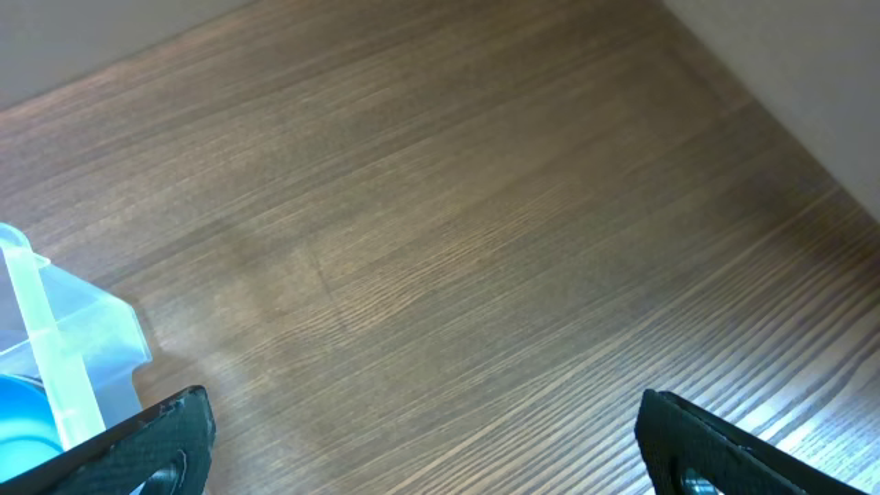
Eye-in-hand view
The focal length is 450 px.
(1) does the tool need to go right to center on the container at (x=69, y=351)
Reply YES or NO.
Solution: NO
(2) Looking at this frame, how far are the fingertips from the blue bowl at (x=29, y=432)? Tell me briefly.
Solution: Looks like 35.9 centimeters.
(3) How much does the wrist need to advance for the fingertips to be even with the container? Tell me briefly.
Solution: Roughly 13.6 centimeters.
